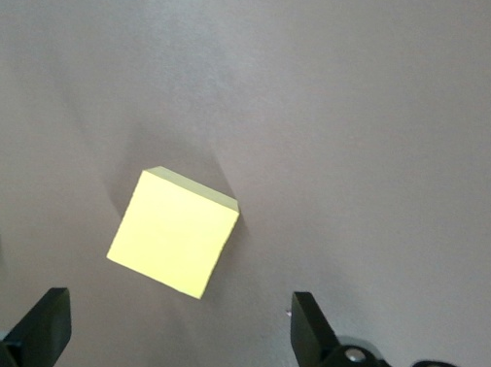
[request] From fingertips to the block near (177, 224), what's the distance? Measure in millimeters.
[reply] The gap is 71 millimeters.
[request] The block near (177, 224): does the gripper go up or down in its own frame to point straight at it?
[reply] It's up.
